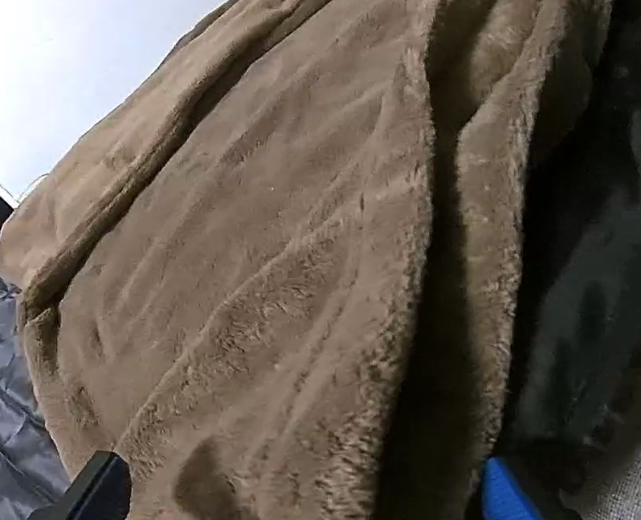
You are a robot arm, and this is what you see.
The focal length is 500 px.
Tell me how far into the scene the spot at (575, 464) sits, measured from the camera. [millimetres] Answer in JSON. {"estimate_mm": 103}
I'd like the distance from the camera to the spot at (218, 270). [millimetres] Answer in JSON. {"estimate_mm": 227}
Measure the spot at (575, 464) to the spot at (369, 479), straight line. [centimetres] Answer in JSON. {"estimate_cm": 5.5}
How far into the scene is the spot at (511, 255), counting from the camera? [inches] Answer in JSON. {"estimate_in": 4.5}
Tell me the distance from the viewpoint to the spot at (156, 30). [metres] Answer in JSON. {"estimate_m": 1.119}
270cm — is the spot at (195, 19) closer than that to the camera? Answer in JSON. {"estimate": true}
